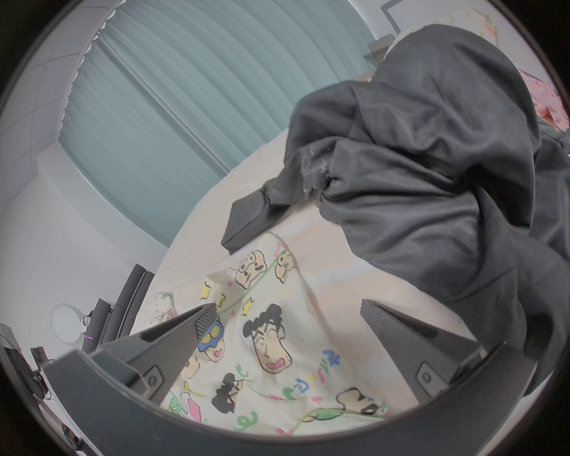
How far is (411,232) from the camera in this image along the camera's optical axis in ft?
0.26

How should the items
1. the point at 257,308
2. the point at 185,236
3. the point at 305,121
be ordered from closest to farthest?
the point at 305,121 → the point at 257,308 → the point at 185,236

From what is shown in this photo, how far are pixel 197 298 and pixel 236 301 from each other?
12.6 centimetres

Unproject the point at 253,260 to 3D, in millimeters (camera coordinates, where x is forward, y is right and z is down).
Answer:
(202, -42, 43)

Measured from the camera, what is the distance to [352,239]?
114mm

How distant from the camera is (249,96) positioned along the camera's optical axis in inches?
35.64

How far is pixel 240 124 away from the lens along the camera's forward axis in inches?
41.15

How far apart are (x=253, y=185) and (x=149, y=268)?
224.1cm

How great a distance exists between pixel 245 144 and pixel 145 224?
1.79m

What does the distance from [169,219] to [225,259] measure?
1931mm

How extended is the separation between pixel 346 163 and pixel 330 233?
0.07 m

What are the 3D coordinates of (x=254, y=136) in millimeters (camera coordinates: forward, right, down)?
(1114, -242, -744)

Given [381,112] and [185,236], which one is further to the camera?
[185,236]

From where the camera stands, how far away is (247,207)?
229mm

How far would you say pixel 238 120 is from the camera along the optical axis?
1022 mm

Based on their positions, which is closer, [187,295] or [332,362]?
[332,362]

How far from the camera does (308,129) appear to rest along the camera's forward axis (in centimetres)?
12.1

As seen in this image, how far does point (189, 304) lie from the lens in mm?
245

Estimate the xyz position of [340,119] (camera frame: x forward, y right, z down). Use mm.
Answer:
(98, 42, -82)

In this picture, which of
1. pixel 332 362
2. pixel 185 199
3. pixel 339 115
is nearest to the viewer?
pixel 332 362

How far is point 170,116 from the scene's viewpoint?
918 millimetres

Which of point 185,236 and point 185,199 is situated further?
point 185,199

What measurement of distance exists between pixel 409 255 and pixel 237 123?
134.9 centimetres
